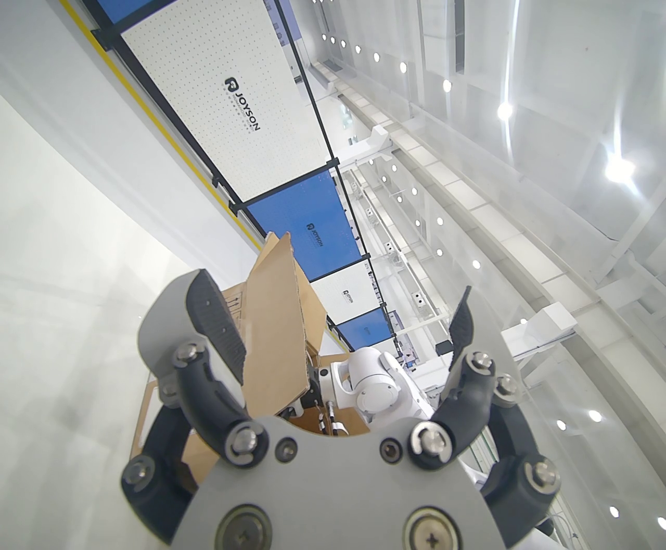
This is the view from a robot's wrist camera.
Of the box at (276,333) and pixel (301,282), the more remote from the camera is pixel (301,282).
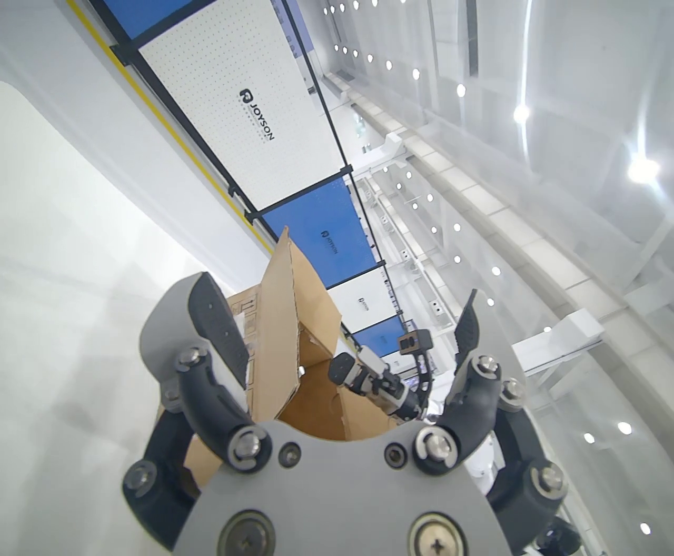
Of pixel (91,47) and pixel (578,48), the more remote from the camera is pixel (578,48).
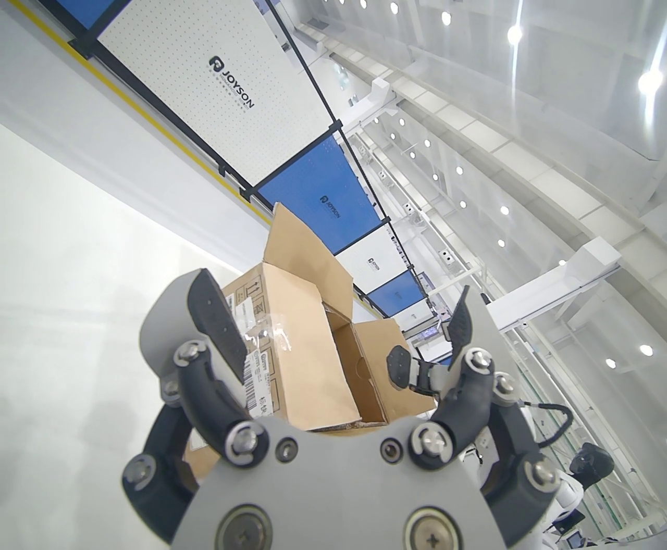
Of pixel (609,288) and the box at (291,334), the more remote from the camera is pixel (609,288).
